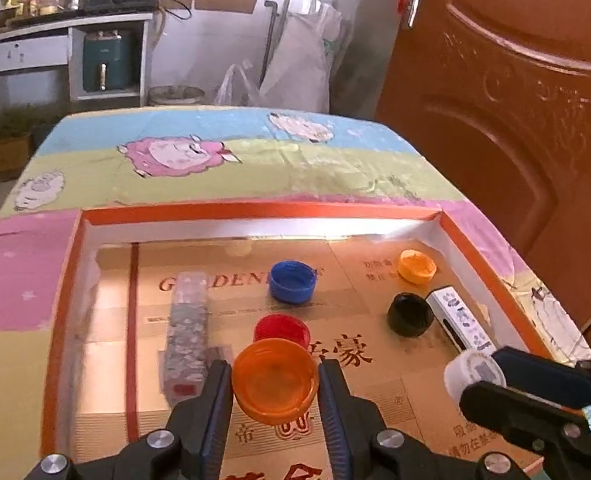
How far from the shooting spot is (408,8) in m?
0.822

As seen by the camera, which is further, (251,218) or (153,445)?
(251,218)

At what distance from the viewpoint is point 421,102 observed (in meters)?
0.855

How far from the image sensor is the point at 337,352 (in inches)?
7.87

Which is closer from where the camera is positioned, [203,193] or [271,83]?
[203,193]

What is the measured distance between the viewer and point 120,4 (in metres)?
1.063

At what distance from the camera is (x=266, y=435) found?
0.503ft

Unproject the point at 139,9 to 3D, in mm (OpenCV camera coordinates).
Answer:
(-596, -945, 1119)

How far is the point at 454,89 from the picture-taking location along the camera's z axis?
0.735 metres

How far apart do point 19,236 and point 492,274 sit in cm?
37.9

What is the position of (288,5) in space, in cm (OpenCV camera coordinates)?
(-1.9, -132.4, 170.6)

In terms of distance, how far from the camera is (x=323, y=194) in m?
0.353

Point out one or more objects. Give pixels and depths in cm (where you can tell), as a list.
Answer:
- shallow orange-rimmed box (64, 302): 16.3 cm
- clear wrapped block (185, 337)
- orange door (573, 74)
- large orange cap (275, 381): 12.0 cm

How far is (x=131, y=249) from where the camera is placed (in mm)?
238

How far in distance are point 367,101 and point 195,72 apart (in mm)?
940

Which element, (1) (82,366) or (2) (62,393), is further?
(1) (82,366)

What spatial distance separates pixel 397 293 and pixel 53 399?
0.745ft

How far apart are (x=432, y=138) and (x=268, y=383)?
85.6cm
